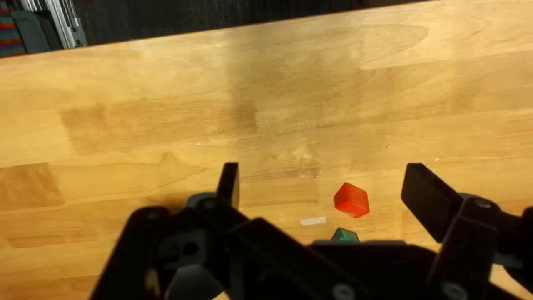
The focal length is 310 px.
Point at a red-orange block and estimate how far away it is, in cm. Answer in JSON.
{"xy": [350, 198], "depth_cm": 44.9}
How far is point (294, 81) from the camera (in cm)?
40.4
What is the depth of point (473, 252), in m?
0.085
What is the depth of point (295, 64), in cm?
39.5
